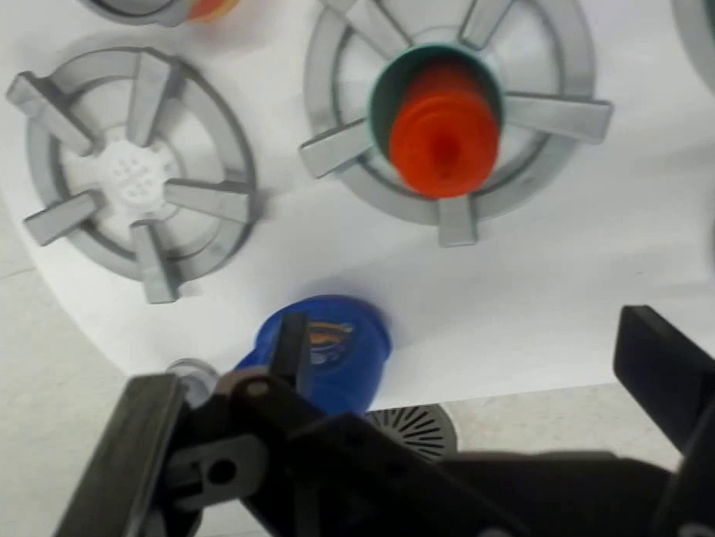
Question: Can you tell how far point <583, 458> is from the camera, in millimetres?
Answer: 95 mm

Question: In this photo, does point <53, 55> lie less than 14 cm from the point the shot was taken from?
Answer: no

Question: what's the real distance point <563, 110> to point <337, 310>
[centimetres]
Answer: 16.6 cm

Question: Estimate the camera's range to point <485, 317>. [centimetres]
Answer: 33.7 cm

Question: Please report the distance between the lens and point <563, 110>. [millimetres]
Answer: 275 mm

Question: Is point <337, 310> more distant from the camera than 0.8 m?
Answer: no

